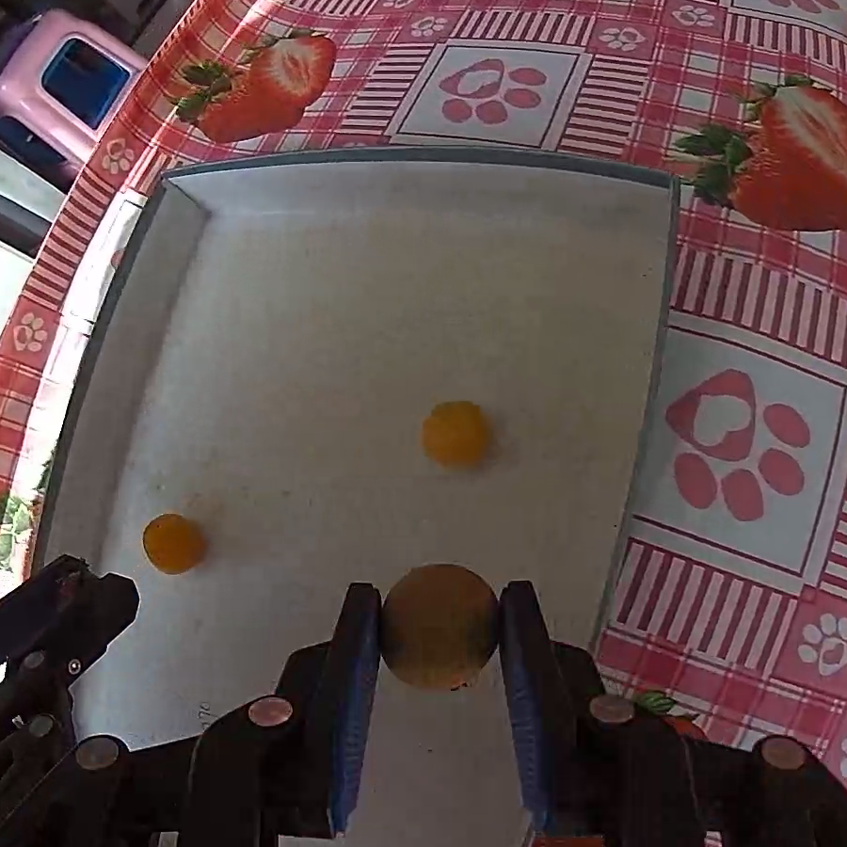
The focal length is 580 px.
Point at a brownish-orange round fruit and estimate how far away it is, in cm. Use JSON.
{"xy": [439, 634], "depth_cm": 10.8}
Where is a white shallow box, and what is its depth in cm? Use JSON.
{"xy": [188, 211], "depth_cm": 22.8}
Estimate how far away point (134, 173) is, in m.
0.232
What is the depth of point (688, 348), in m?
0.168
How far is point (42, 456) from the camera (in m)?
0.232
